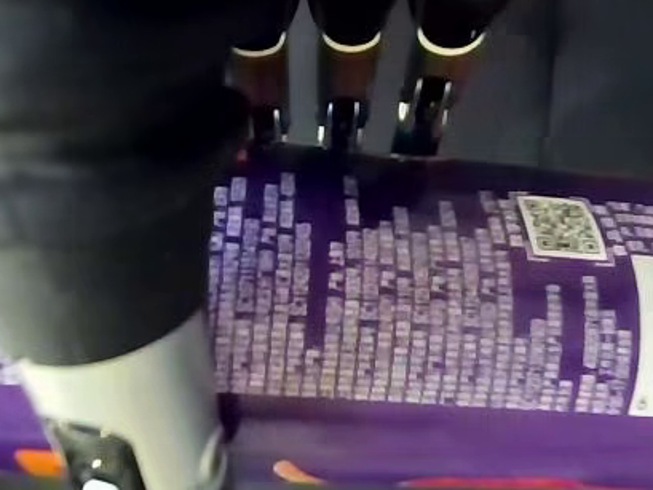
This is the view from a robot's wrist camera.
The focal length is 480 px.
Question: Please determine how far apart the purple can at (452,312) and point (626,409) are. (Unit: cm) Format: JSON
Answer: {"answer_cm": 3.9}

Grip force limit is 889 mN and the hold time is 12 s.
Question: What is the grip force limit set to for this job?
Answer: 889 mN

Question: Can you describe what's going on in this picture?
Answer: A robotic hand with dark and pale finger parts is around a purple item covered in rows of small light printed text. The item also carries a square black-and-white code, and the background is dark grey.

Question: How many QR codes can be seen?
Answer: There is one QR code in view.

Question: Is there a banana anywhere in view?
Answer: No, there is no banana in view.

